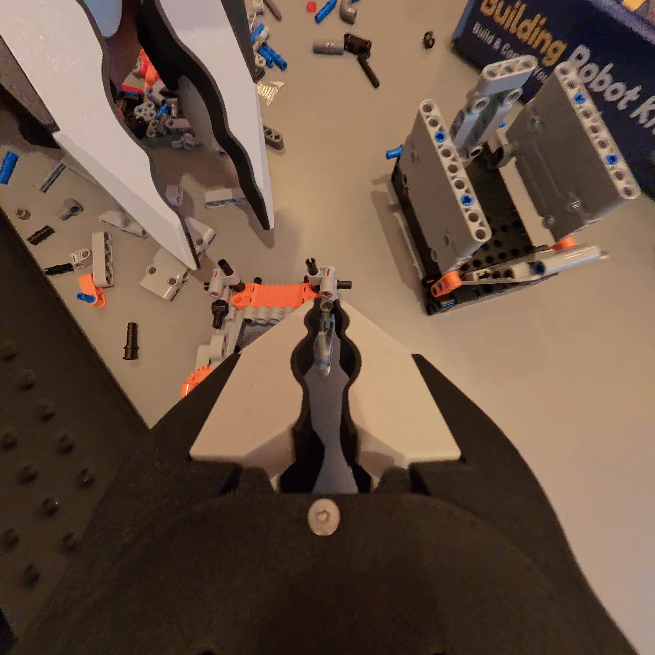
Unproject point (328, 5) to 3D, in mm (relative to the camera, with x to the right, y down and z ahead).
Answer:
(1, -257, 220)

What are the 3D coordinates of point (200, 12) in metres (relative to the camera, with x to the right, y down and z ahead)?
(-0.050, -0.123, 0.107)

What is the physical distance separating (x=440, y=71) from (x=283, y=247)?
7.41 inches

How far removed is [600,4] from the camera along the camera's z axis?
0.491 feet

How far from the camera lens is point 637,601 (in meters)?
0.151

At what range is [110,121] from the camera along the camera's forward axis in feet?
0.328

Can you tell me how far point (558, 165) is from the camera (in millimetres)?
138

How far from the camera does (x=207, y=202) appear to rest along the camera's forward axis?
0.630 feet

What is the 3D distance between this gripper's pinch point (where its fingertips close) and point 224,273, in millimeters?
59

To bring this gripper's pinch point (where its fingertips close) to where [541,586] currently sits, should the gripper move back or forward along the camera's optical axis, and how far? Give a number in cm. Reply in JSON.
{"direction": "back", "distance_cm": 11.1}

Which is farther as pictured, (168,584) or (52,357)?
(52,357)

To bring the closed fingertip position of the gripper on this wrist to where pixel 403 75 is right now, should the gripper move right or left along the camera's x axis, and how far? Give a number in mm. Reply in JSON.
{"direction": "right", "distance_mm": 59}

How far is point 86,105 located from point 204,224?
0.301ft

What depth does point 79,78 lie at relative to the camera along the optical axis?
93mm

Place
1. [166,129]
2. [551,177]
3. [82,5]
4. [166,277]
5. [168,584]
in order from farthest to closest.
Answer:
[166,129]
[166,277]
[551,177]
[82,5]
[168,584]

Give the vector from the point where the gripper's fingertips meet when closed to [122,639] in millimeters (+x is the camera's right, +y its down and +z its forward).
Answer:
(-28, 57, -116)

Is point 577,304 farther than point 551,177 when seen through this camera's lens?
Yes

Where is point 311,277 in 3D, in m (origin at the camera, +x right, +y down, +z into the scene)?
(-0.008, -0.027, 0.147)

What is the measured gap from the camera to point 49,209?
19.7 cm

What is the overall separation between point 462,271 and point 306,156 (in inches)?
5.46

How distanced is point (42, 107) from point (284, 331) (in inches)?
4.20

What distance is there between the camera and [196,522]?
4.9cm

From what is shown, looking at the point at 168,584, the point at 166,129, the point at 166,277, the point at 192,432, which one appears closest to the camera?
the point at 168,584

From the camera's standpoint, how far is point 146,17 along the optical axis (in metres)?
0.107

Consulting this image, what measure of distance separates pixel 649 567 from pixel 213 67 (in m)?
0.335

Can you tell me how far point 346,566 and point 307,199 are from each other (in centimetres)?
20.2

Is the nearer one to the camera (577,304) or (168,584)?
(168,584)
